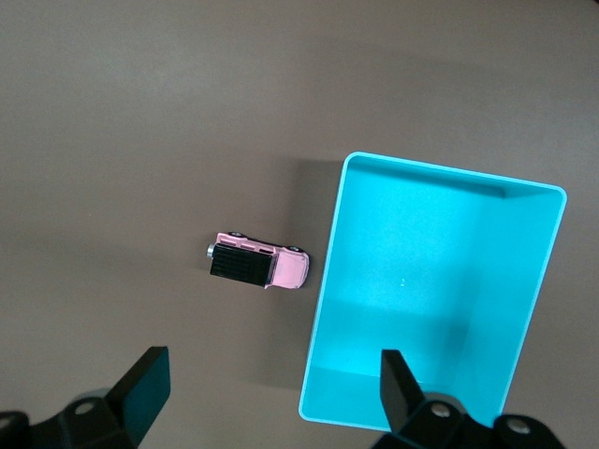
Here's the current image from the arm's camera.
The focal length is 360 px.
Prompt: Where along the depth axis is the spot at column 61, row 104, counting from the camera? Roughly is fine.
Response: The depth is 0.45 meters.

Prompt: jeep visible?
Response: yep

Prompt: Give me the range from the camera to the spot at column 92, row 301. Roughly is fine.
Response: It's roughly 0.50 meters from the lens.

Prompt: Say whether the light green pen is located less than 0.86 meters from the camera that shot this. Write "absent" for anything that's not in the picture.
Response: absent

